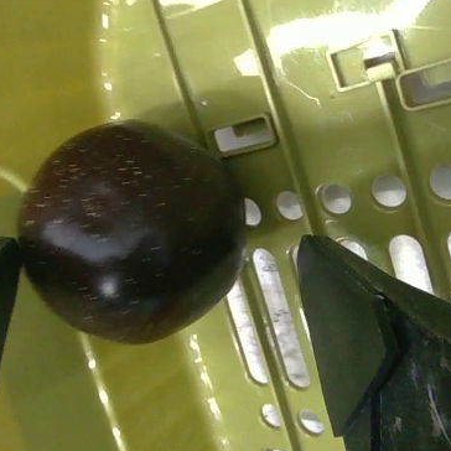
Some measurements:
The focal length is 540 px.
**Any idea how wide the food at (131, 226) is? Reply in plain English.**
The width across the food at (131, 226) works out to 6.0 centimetres.

**Checking: how far is the food at (131, 226) from my camera right now? Reply in plain English.**
The estimated depth of the food at (131, 226) from the camera is 13.3 centimetres.

